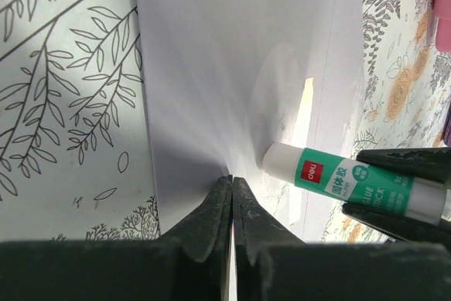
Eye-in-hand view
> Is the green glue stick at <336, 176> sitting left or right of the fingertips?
right
